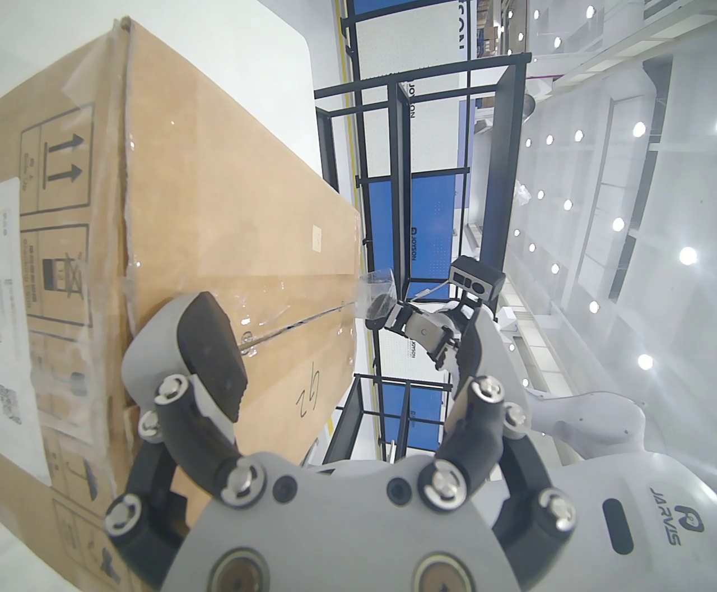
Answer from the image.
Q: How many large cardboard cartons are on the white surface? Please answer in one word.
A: One
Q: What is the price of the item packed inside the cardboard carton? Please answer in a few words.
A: The photo cannot show that.
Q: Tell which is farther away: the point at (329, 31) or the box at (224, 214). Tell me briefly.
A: The more distant is the point at (329, 31).
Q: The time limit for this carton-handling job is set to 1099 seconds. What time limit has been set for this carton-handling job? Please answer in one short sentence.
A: The time limit is 1099 seconds.
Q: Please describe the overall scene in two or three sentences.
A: A gray and black robotic gripper is positioned beside a large taped cardboard carton resting on a white surface. Another robotic arm and a white robot body are visible on the right. Behind them are dark metal frames, blue and white panels, and a bright white ceiling with many round lights.
